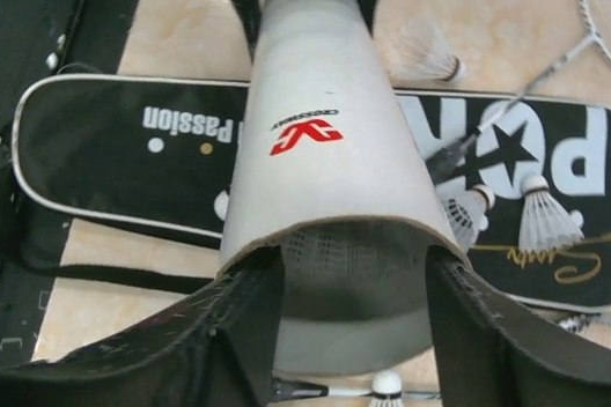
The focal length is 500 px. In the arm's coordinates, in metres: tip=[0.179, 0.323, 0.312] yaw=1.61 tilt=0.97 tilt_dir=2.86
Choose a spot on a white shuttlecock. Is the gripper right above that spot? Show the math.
White shuttlecock: pixel (551, 231)
Going straight down, the gripper lands at: (307, 247)
Gap right in the picture ≈ 0.319 m
Gap up in the picture ≈ -0.013 m, ignoring height (the point only appears above the landing spot because of the viewpoint)
Picture right, in the arm's axes = (cos(yaw), sin(yaw)) = (cos(1.61), sin(1.61)) = (-0.039, 0.999)
Picture up, in the arm's axes = (-sin(yaw), cos(yaw)) = (-0.999, -0.039)
Move = gap right * picture right + gap up * picture up = 0.319 * (-0.039, 0.999) + (-0.013) * (-0.999, -0.039) = (0.001, 0.319) m
New position = tip + move = (0.179, 0.323) + (0.001, 0.319) = (0.180, 0.642) m
Length of the move = sqrt(0.001^2 + 0.319^2) = 0.319 m
Lined up (within 0.02 m)? 0.319 >= 0.02, so no
